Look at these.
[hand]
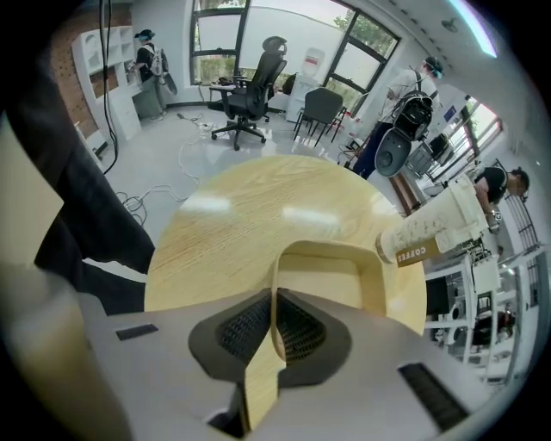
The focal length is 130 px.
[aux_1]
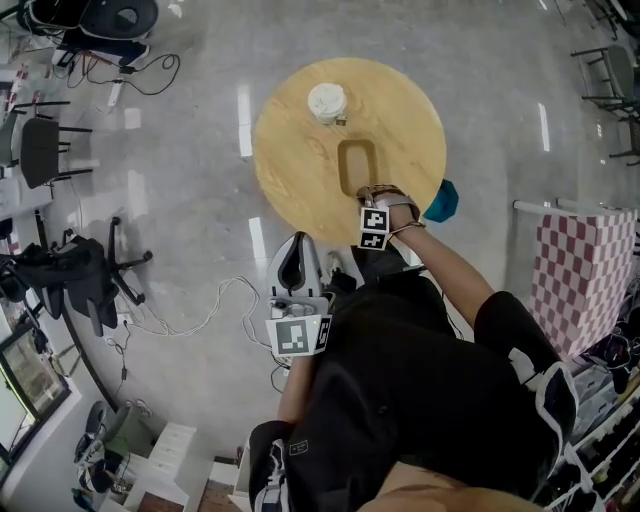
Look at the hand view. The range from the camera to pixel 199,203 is 0.17 metres.
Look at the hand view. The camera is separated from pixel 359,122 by 1.79 metres.
